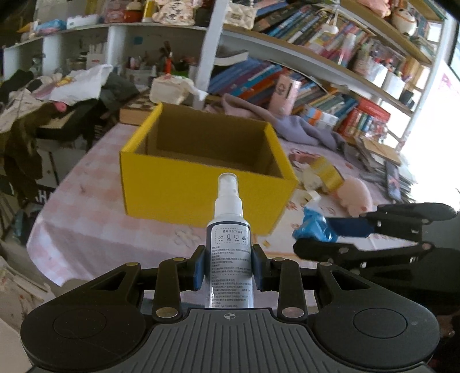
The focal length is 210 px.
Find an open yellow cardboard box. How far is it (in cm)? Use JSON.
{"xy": [201, 198], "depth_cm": 28.7}
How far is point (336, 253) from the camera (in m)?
0.135
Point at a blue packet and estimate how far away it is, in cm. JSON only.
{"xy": [315, 228], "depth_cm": 16.6}
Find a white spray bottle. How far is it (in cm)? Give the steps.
Location: (229, 244)
Edge pixels: (206, 240), (250, 240)
Apparent size = 250 - 206 = 44 px
Physical size: about 2.9 cm
Depth = focal length * physical size / apparent size = 210 * 2.9 / 44 = 13.8 cm
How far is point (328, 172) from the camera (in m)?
0.454
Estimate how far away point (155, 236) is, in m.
0.294
